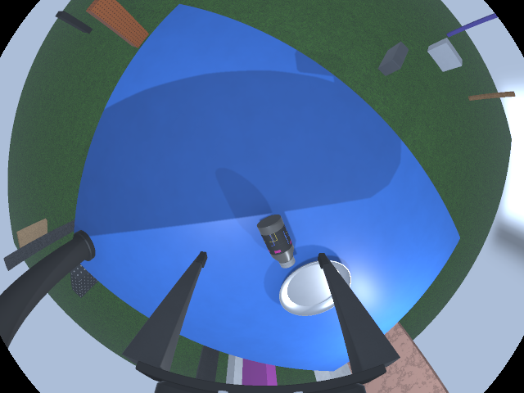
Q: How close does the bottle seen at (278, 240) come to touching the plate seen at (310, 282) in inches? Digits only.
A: 1.0
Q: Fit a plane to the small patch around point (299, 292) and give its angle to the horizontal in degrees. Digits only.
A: 0
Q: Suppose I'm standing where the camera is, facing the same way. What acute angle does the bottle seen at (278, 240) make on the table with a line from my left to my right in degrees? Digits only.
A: 67
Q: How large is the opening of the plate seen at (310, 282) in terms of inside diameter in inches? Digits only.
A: 6.6
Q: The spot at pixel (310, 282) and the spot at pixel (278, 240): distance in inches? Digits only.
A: 6.5
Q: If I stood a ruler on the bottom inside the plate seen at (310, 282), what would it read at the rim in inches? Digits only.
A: 0.7
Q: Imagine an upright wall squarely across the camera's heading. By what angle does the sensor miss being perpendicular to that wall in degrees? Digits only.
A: 13
